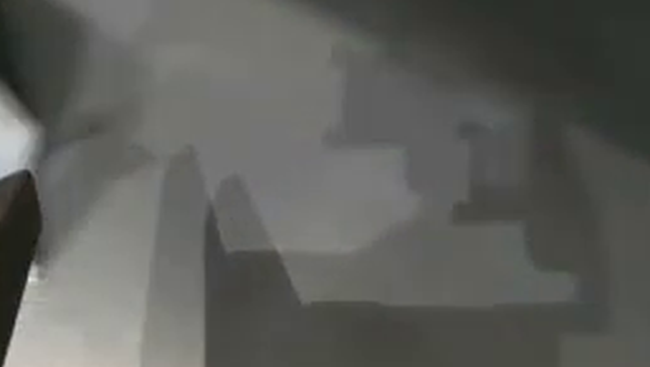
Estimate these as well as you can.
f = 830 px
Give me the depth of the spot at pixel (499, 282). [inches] 7.7 in.
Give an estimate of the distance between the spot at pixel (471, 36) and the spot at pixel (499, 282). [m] Looks like 0.063 m.
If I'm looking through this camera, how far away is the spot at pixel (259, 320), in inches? It's 7.8 in away.
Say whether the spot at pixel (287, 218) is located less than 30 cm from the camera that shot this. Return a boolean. True
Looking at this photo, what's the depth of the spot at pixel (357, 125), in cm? Approximately 20.5 cm.
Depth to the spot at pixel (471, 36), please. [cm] The camera is 21.3 cm from the spot at pixel (471, 36).
